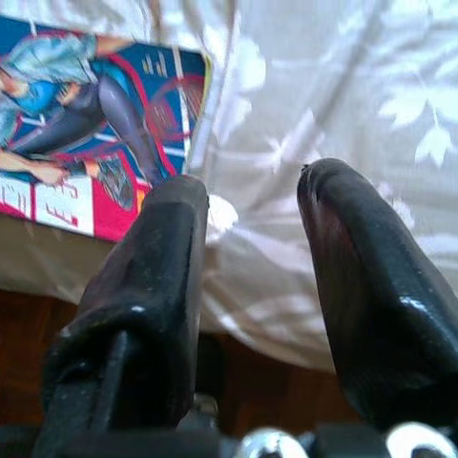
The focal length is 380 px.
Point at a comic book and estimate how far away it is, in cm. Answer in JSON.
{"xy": [70, 121], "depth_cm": 27.3}
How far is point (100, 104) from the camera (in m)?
0.272
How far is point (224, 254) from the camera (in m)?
0.270
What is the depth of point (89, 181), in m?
0.268
